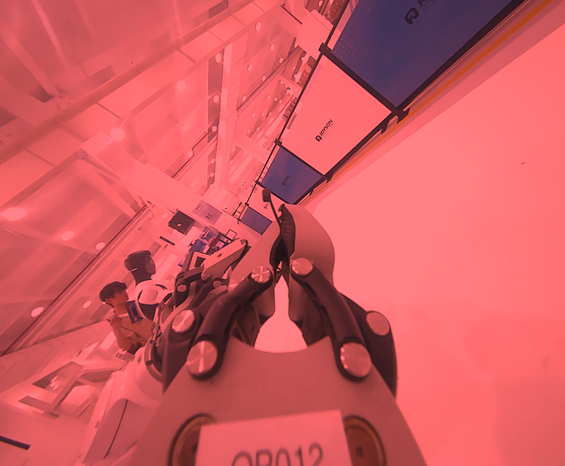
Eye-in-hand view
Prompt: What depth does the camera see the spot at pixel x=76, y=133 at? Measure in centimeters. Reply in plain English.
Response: The photo places the spot at pixel x=76, y=133 at a depth of 252 centimeters.

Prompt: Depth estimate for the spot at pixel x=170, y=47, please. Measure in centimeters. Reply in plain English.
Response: The photo places the spot at pixel x=170, y=47 at a depth of 310 centimeters.

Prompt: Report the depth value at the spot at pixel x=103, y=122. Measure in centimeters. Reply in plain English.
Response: Relative to the camera, the spot at pixel x=103, y=122 sits at a depth of 264 centimeters.

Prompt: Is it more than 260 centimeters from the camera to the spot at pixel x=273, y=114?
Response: yes

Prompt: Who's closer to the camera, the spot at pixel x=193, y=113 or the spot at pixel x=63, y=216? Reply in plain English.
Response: From the camera's viewpoint, the closer of the spot at pixel x=193, y=113 and the spot at pixel x=63, y=216 is the spot at pixel x=63, y=216.

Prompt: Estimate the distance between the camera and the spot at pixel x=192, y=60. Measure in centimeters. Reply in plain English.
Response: Looking through the camera, the spot at pixel x=192, y=60 is about 318 centimeters away.

